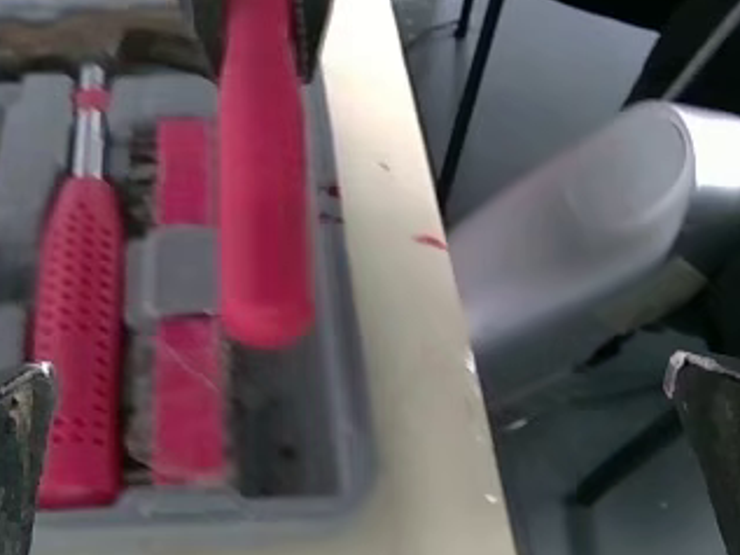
What's the camera depth reading for the point at (426, 343), in centimetres? Use a full sentence.
Answer:
Measured from the camera, the point at (426, 343) is 25.6 cm away.
From this vantage point, how far off is the point at (412, 208), in centimetres? Use a full sentence.
Answer:
The point at (412, 208) lies at roughly 28.8 cm from the camera.
Tell me how far into the scene the point at (26, 150) sits, measured from the camera. In centimetres, please. Use a full sentence.
Answer:
In this image, the depth of the point at (26, 150) is roughly 25.5 cm.
How far into the scene is the point at (353, 271), counting from the camera, in centimetres? Use a full sentence.
Answer:
Seen from the camera, the point at (353, 271) lies at a depth of 27.4 cm.
Check: the point at (311, 47) nearer than 40 cm to camera?
Answer:
Yes
So how much further back is the point at (113, 52) than the point at (262, 36), then, in centimetres? Use a full sentence.
Answer:
The depth of the point at (113, 52) minus the depth of the point at (262, 36) comes out to 8.1 cm.
How distant is the point at (311, 47) from the point at (26, 150), in centimetres? Use a full sentence.
Answer:
Measured point to point, the point at (26, 150) and the point at (311, 47) are 9.7 cm apart.
